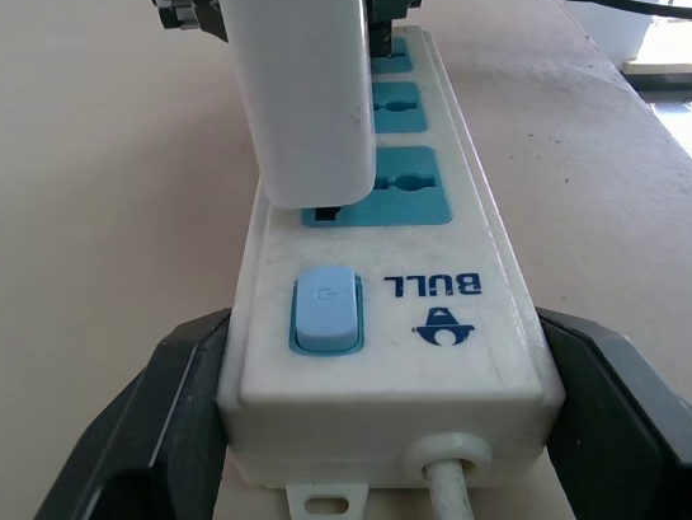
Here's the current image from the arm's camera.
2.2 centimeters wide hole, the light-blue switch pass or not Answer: Yes
